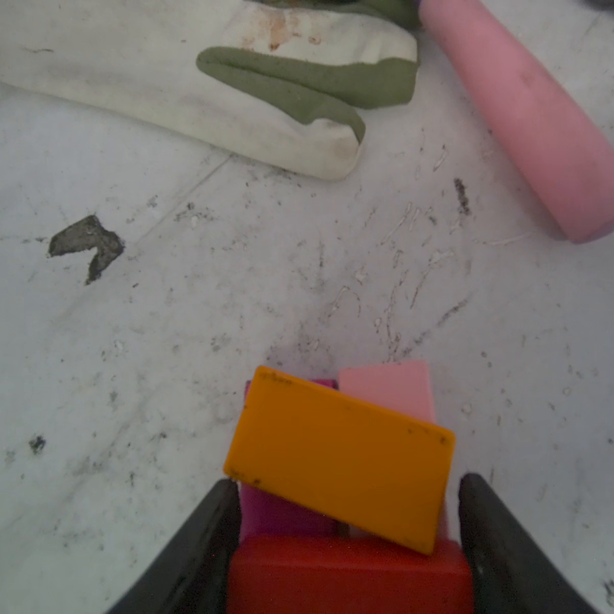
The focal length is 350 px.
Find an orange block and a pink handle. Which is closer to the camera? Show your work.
Orange block: at (322, 448), depth: about 8.8 cm
Pink handle: at (574, 169), depth: about 11.1 cm
Compare the depths: 8.8 < 11.1
Answer: orange block
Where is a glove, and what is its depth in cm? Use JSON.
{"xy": [257, 78], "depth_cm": 14.4}
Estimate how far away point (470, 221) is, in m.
0.135
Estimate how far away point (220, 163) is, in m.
0.148
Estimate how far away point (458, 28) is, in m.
0.121
